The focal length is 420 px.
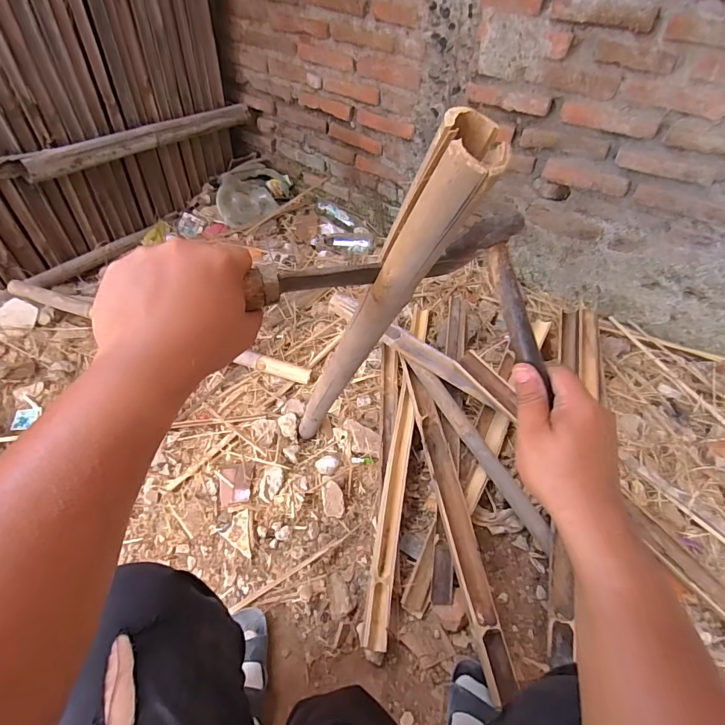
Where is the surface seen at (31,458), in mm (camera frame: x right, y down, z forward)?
(-163, 48, 208)

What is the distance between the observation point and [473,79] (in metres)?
1.15

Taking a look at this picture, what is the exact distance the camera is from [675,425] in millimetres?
1022

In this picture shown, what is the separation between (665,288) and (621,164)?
376 millimetres

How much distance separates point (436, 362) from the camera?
985mm

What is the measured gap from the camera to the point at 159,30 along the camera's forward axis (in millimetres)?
1307

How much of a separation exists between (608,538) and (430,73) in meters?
1.32

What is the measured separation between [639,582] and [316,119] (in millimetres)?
1638

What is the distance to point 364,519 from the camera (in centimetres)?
87.7

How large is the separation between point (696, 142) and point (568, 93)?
0.33 metres

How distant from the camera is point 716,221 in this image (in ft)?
3.52

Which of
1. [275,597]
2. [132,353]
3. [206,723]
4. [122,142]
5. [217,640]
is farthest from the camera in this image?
[122,142]

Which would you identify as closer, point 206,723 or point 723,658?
point 206,723

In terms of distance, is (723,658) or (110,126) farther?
(110,126)

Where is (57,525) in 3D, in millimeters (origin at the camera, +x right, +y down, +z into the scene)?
(-143, 76, 197)

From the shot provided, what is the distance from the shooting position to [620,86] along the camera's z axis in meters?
1.02

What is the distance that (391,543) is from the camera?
0.80 m

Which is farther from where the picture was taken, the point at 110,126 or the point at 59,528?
the point at 110,126

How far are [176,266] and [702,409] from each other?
1.27 m

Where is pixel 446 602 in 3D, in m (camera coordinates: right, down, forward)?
(0.152, 0.436, 0.765)

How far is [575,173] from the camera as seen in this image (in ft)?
3.88

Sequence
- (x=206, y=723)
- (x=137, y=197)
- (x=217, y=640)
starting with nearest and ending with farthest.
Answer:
(x=206, y=723), (x=217, y=640), (x=137, y=197)

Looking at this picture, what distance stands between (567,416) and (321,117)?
4.999ft
